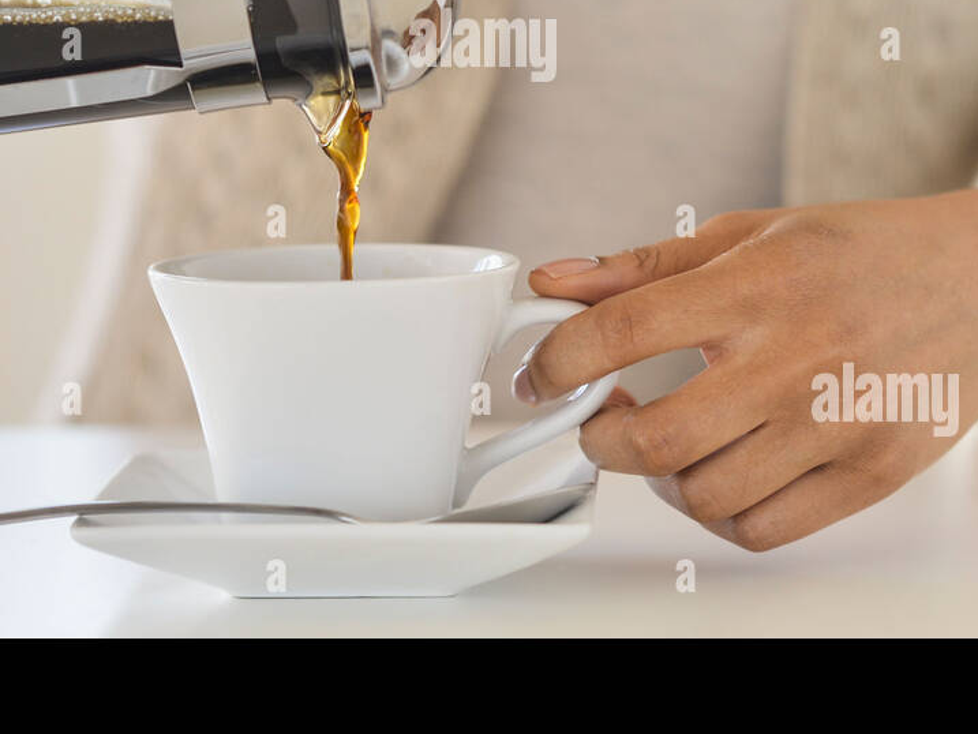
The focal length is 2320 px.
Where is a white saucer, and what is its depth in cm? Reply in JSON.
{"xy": [336, 543], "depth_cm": 58.6}
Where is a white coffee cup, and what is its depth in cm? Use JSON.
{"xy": [356, 371], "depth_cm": 60.4}
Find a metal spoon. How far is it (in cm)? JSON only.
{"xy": [130, 508], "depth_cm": 59.8}
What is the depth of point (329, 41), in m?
0.572
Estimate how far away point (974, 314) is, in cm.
69.9
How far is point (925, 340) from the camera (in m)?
0.685
